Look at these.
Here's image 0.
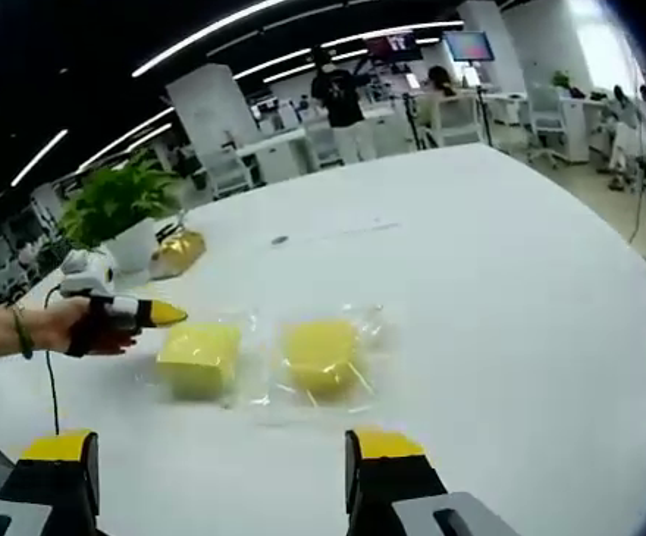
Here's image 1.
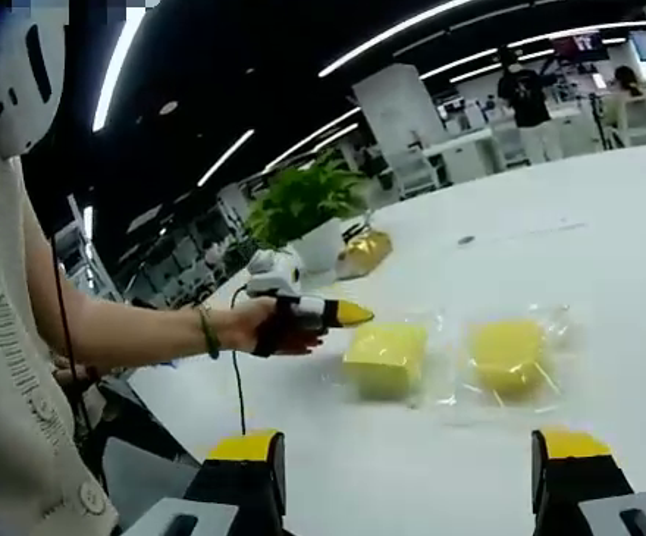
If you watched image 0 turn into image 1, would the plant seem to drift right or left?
Right.
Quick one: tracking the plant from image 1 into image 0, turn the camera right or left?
Left.
